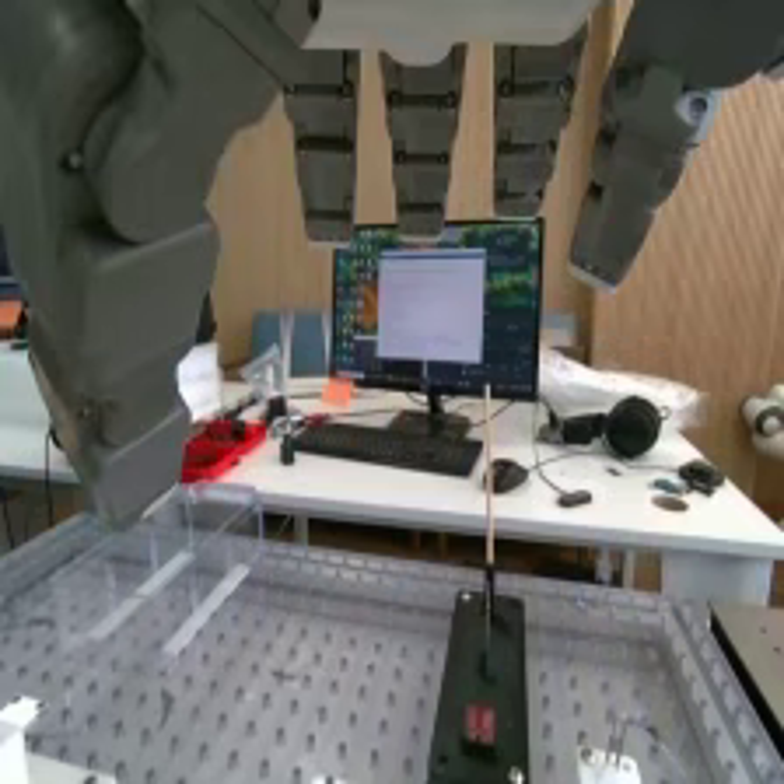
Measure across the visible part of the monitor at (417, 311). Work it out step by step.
Real size ≈ 52.9 cm
Opposite edges: (334, 311), (540, 311)
Size in pixels = 540 - 334 = 206 px
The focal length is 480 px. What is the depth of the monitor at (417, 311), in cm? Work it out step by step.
Distance from the camera = focal length × real size / size in pixels = 480 × 52.9 / 206 = 123.3 cm
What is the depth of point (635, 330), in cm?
250.3
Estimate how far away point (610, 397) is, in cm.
114.1
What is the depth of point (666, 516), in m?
0.818
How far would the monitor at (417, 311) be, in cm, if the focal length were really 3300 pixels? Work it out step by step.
Distance from the camera = focal length × real size / size in pixels = 3300 × 52.9 / 206 = 847.4 cm
